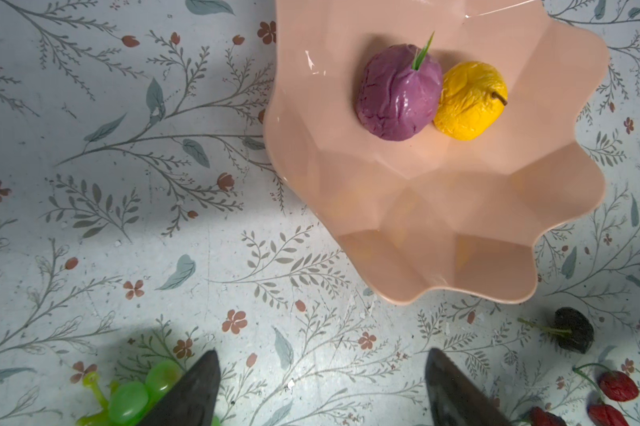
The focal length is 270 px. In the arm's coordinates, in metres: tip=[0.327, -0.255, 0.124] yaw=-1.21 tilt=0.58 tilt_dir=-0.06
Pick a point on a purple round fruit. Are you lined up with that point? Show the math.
Purple round fruit: at (397, 92)
Going straight down, the gripper lands at: (280, 293)
Offset right in the picture ≈ 0.066 m
Offset up in the picture ≈ 0.124 m
Picture right, in the arm's axes = (cos(yaw), sin(yaw)) = (cos(-1.21), sin(-1.21)) = (0.353, -0.936)
Picture up, in the arm's axes = (-sin(yaw), cos(yaw)) = (0.936, 0.353)
Move = offset right × picture right + offset up × picture up = 0.066 × (0.353, -0.936) + 0.124 × (0.936, 0.353) = (0.139, -0.018) m
Target = tip + move = (0.327, -0.255) + (0.139, -0.018) = (0.466, -0.273) m
Distance to move = √(0.139² + (-0.018)²) = 0.140 m
Lined up (within 0.02 m)? 0.140 ≥ 0.02, so no
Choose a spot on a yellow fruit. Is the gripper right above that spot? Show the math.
Yellow fruit: at (470, 100)
Going straight down, the gripper lands at: (280, 293)
Offset right in the picture ≈ 0.125 m
Offset up in the picture ≈ 0.128 m
Picture right, in the arm's axes = (cos(yaw), sin(yaw)) = (cos(-1.21), sin(-1.21)) = (0.353, -0.936)
Picture up, in the arm's axes = (-sin(yaw), cos(yaw)) = (0.936, 0.353)
Move = offset right × picture right + offset up × picture up = 0.125 × (0.353, -0.936) + 0.128 × (0.936, 0.353) = (0.164, -0.072) m
Target = tip + move = (0.327, -0.255) + (0.164, -0.072) = (0.491, -0.327) m
Distance to move = √(0.164² + (-0.072)²) = 0.179 m
Lined up (within 0.02 m)? 0.179 ≥ 0.02, so no
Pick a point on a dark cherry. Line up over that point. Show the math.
Dark cherry: at (574, 331)
Going straight down, the gripper lands at: (280, 293)
Offset right in the picture ≈ 0.254 m
Offset up in the picture ≈ -0.041 m
Picture right, in the arm's axes = (cos(yaw), sin(yaw)) = (cos(-1.21), sin(-1.21)) = (0.353, -0.936)
Picture up, in the arm's axes = (-sin(yaw), cos(yaw)) = (0.936, 0.353)
Move = offset right × picture right + offset up × picture up = 0.254 × (0.353, -0.936) + (-0.041) × (0.936, 0.353) = (0.051, -0.252) m
Target = tip + move = (0.327, -0.255) + (0.051, -0.252) = (0.378, -0.507) m
Distance to move = √(0.051² + (-0.252)²) = 0.257 m
Lined up to begin with (within 0.02 m)? 0.257 ≥ 0.02, so no
